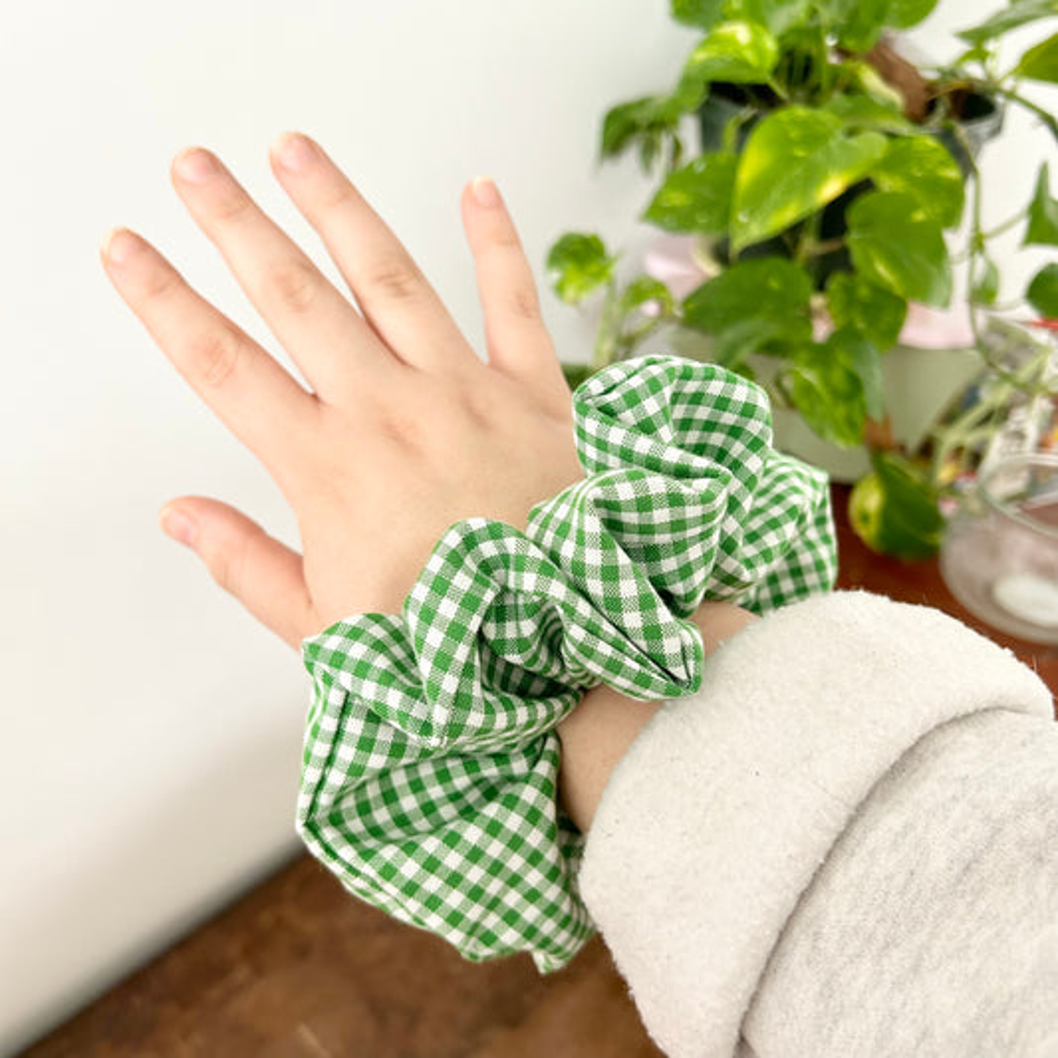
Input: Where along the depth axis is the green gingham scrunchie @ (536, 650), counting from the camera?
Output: 39.0cm.
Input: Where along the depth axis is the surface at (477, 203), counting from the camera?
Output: 48.9cm.
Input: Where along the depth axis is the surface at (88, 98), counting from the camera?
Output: 43.6cm.
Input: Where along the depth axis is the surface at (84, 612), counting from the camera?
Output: 50.4cm.
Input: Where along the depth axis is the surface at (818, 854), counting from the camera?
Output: 35.0cm.
